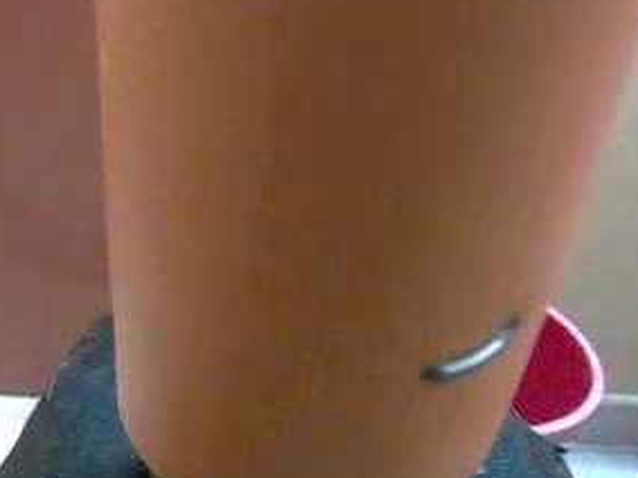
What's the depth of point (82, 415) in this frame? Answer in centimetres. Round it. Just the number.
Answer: 7
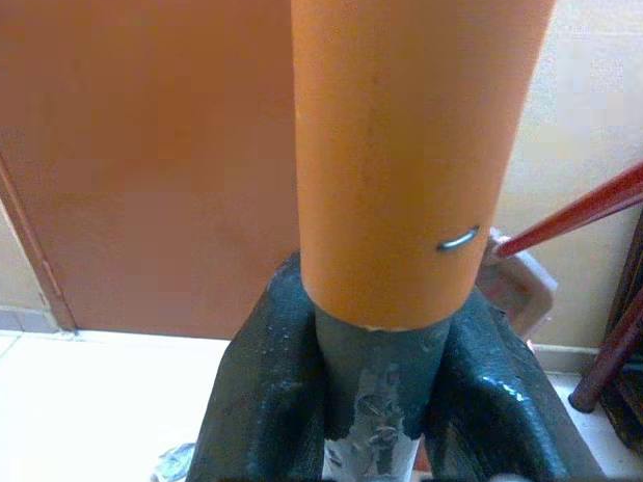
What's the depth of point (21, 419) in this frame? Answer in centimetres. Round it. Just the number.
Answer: 88
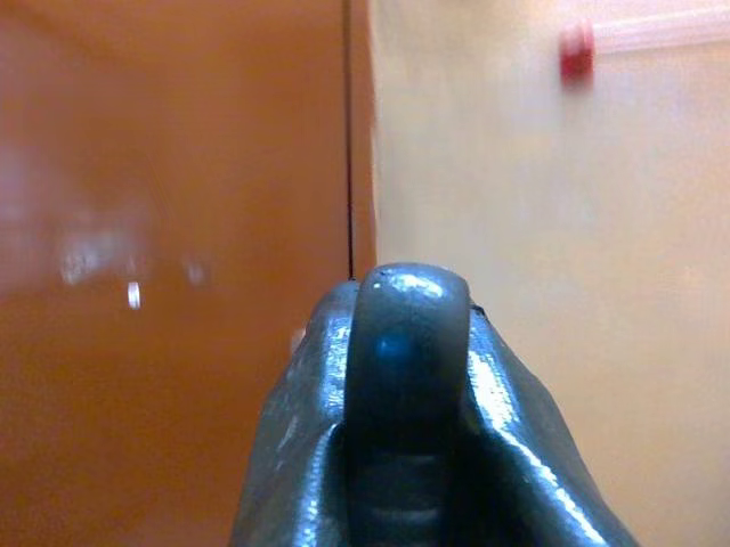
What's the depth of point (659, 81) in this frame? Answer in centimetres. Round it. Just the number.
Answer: 61
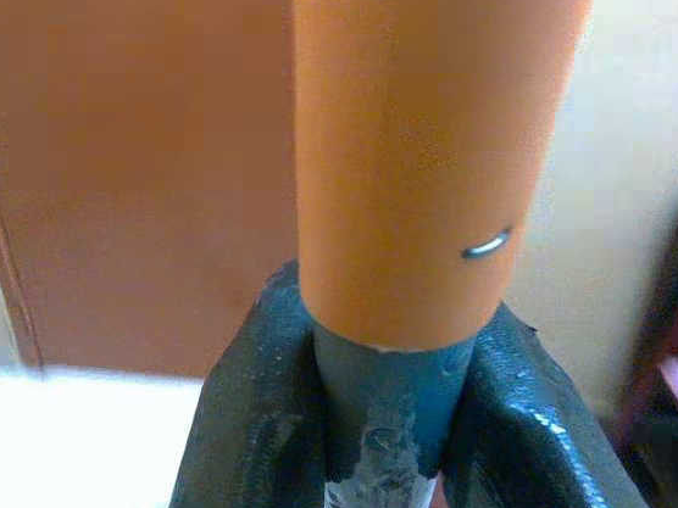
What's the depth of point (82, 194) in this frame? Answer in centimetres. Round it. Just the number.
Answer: 88
